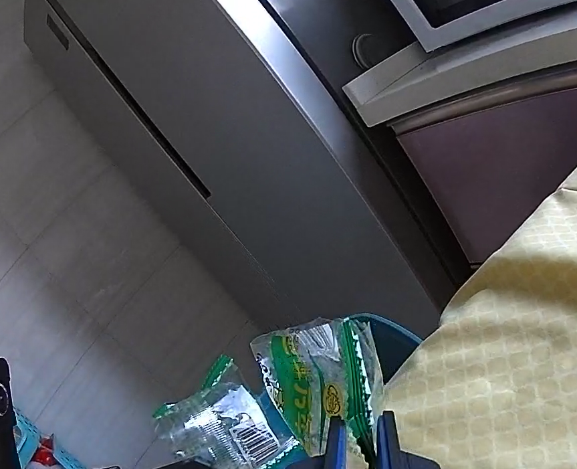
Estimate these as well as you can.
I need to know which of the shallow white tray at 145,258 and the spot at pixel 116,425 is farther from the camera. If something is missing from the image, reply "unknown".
unknown
